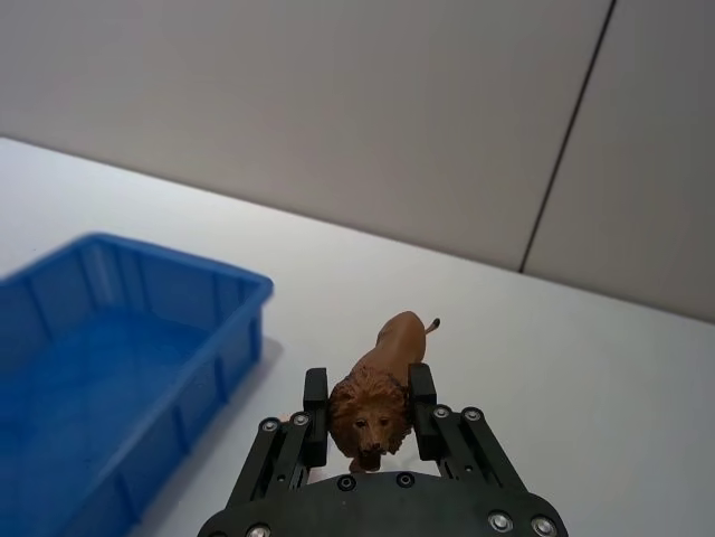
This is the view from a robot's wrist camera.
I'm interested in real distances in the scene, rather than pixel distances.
Question: If I drew a straight line from the point at (215, 251) to the point at (464, 45), how long would it be?
Answer: 34.6 cm

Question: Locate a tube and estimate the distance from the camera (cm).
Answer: I can't see the tube here.

Question: Where in the image do you see the lion, and how far from the camera (in cm)?
Answer: (383, 387), 16.1 cm

Question: From where the camera sits, does the point at (317, 313) lie nearer than the point at (156, 451)?
Answer: no

